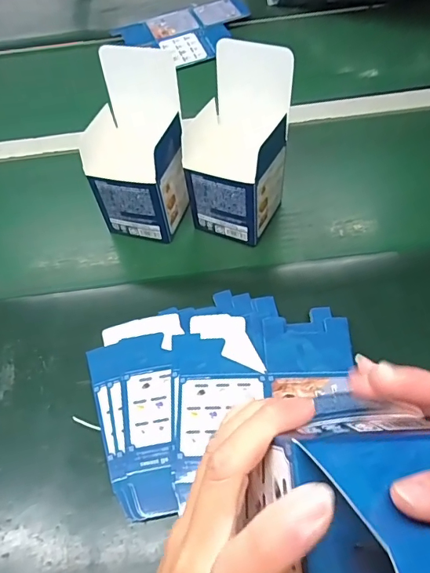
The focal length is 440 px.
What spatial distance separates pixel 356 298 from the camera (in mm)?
488

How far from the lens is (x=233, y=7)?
30.59 inches

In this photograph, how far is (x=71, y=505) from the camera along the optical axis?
1.220ft

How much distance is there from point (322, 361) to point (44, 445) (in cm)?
26.3

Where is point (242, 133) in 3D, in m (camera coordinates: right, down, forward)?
(0.028, -0.155, 0.453)

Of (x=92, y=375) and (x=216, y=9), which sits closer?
(x=92, y=375)

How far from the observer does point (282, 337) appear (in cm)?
42.7

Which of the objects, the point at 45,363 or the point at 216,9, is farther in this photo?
the point at 216,9

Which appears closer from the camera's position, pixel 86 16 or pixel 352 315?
pixel 352 315

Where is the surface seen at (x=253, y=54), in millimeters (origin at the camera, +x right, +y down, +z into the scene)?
(36, -220, 423)

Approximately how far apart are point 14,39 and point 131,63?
0.522 metres

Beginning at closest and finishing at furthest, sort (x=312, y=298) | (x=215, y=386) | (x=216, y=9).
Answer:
(x=215, y=386)
(x=312, y=298)
(x=216, y=9)

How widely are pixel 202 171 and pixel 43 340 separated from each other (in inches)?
9.39

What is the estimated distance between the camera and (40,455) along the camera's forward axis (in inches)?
15.56

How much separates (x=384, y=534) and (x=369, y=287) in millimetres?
366

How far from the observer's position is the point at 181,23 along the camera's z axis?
760 millimetres

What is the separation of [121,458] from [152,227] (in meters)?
0.251

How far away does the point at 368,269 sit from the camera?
0.485m

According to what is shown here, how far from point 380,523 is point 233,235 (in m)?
0.390

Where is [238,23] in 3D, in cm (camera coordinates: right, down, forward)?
(3.9, -44.7, 75.5)

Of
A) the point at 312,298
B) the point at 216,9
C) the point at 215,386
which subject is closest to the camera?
the point at 215,386

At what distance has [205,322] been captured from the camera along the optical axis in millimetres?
441

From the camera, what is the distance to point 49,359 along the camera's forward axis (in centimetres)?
44.5
